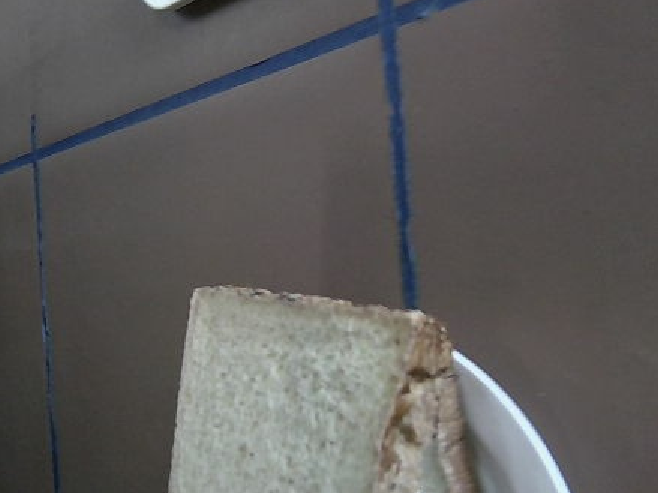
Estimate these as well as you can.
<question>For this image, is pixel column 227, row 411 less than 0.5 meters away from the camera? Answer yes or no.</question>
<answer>yes</answer>
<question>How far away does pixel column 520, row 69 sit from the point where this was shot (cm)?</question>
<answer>Close to 30.3 centimeters.</answer>
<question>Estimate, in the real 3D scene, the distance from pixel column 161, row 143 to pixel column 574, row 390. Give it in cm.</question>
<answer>Estimated: 32.5 centimeters.</answer>
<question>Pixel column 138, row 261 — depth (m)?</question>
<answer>I'd say 0.511 meters.</answer>
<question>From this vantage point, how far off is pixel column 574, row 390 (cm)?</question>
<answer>Depth: 29.0 centimeters.</answer>
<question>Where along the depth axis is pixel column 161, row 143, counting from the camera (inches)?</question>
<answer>Approximately 19.2 inches.</answer>
